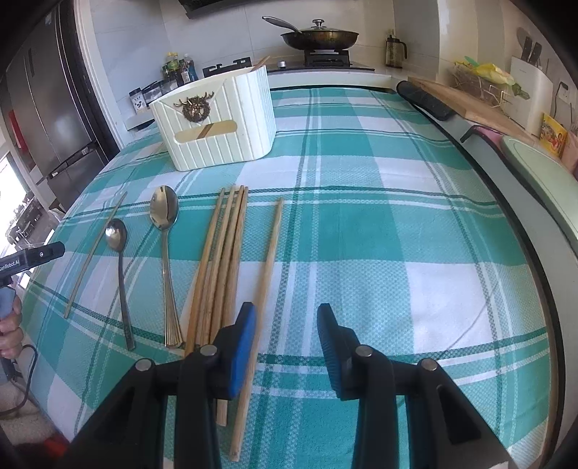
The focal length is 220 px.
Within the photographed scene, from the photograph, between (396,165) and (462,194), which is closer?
(462,194)

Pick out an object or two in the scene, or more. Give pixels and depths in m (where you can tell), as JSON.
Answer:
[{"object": "single chopstick", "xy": [265, 274], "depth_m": 0.174}, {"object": "small spoon", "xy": [119, 267], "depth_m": 0.200}, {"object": "lone chopstick", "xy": [91, 254]}, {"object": "counter", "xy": [361, 224], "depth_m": 0.194}, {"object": "large spoon", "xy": [165, 245], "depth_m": 0.208}, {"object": "holder box", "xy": [216, 122], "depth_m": 0.242}]

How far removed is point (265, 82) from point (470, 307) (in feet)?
1.187

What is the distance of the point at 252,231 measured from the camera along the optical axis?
206 mm

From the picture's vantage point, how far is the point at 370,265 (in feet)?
0.545

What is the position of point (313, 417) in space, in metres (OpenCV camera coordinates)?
(0.017, 0.102, 0.106)

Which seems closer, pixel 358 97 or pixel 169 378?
pixel 169 378

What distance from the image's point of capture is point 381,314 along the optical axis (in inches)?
5.56

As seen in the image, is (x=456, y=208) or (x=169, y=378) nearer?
(x=169, y=378)

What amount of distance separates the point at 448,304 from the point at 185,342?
20.4 cm

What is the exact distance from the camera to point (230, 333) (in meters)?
0.089

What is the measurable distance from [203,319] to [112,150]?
0.983 meters

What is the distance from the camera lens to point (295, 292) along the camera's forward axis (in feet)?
0.531

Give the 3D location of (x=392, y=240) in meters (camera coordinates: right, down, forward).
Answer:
(0.094, -0.008, 0.178)

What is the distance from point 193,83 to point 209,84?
0.467 ft

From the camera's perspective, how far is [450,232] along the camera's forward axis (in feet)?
0.565

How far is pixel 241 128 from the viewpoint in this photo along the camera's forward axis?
24.8 cm

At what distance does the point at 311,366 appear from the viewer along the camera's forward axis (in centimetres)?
12.7
